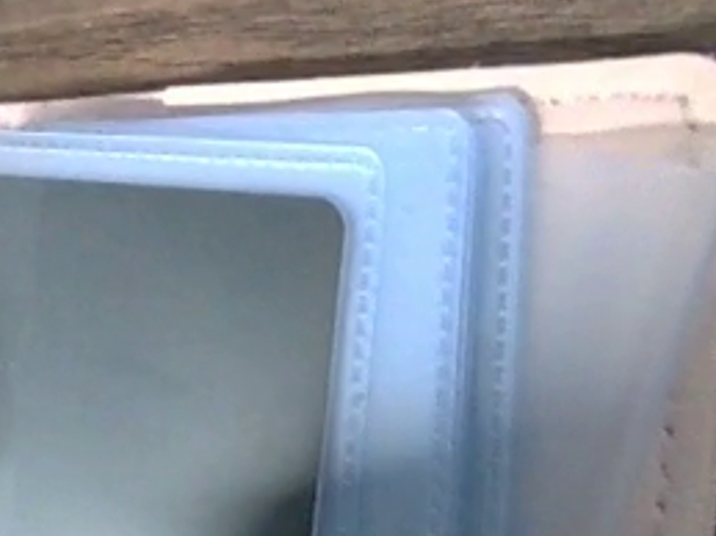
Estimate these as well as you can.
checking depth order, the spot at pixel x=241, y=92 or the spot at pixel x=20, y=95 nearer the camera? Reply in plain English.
That would be the spot at pixel x=241, y=92.
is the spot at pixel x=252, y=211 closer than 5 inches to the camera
Yes.
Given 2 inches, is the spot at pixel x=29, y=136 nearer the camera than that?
No.
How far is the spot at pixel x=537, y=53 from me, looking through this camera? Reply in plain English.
Its depth is about 4.1 inches.
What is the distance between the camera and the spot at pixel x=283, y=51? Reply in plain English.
Close to 4.6 inches.
